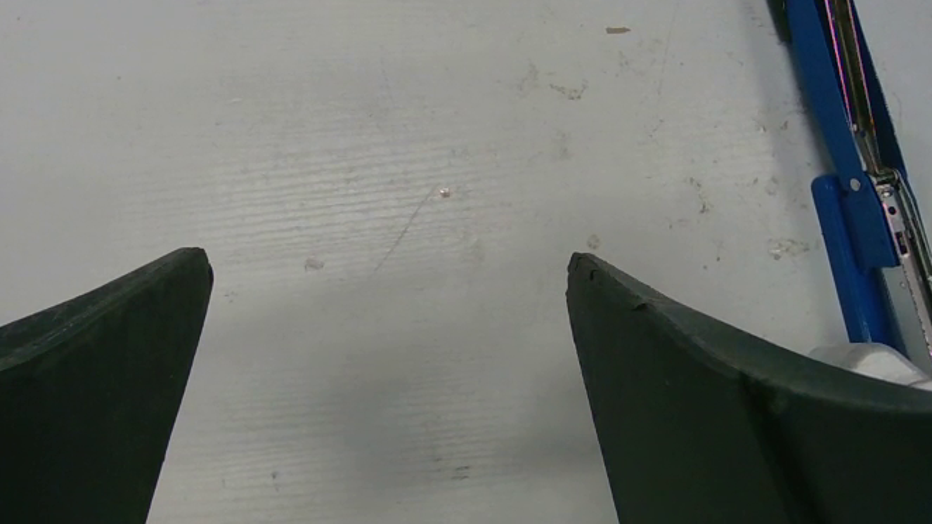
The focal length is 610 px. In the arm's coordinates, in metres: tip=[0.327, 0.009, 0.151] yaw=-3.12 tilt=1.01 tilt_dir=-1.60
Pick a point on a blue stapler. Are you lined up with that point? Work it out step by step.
Blue stapler: at (868, 211)
Spot straight below the gripper: (373, 267)
Offset right in the picture ≈ 0.236 m
Offset up in the picture ≈ 0.027 m
Picture right, in the arm's axes = (cos(yaw), sin(yaw)) = (cos(-3.12), sin(-3.12)) = (-1.000, -0.022)
Picture up, in the arm's axes = (-sin(yaw), cos(yaw)) = (0.022, -1.000)
Move = offset right × picture right + offset up × picture up = 0.236 × (-1.000, -0.022) + 0.027 × (0.022, -1.000) = (-0.235, -0.032) m
Goal = tip + move = (0.327, 0.009) + (-0.235, -0.032) = (0.092, -0.023) m
Distance to move = √((-0.235)² + (-0.032)²) = 0.237 m
Lined up (within 0.02 m)? 0.237 ≥ 0.02, so no
